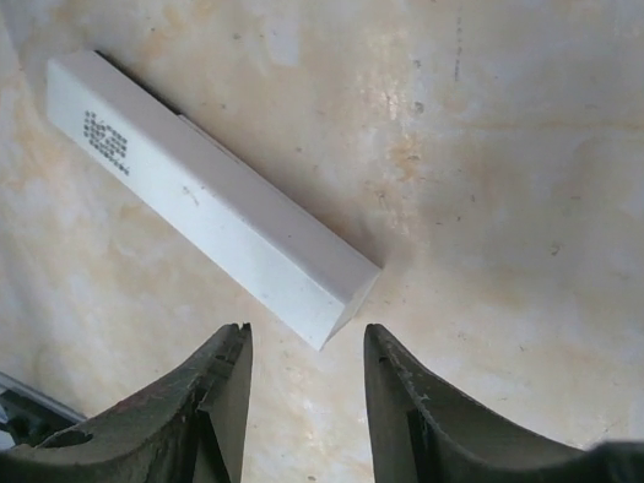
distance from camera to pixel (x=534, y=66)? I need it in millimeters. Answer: 133
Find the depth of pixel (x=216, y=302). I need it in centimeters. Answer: 24.7
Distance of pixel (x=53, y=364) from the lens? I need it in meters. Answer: 0.400
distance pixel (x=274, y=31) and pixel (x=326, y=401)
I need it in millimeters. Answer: 150
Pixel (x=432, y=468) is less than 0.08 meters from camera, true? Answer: Yes
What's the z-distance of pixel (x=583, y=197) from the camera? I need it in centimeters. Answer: 13.8
